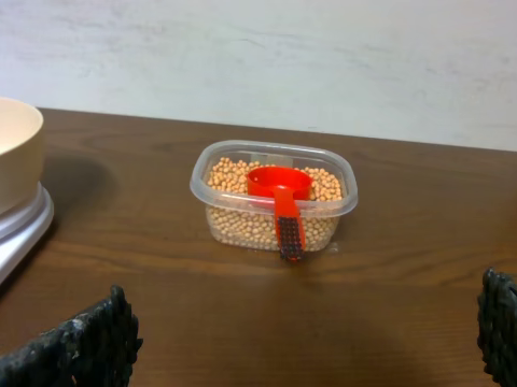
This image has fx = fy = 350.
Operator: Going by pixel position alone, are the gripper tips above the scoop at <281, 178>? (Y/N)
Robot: N.
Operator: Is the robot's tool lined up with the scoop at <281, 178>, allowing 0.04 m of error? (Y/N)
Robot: N
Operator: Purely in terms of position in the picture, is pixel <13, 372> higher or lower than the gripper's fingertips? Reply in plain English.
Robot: In the picture, pixel <13, 372> appears lower than the gripper's fingertips.
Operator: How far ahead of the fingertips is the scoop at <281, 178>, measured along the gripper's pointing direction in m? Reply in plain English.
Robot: 0.27 m along the approach axis.
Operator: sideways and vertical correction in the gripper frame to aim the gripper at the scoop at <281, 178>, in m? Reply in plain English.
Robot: Move 0.02 m left and 0.07 m down.
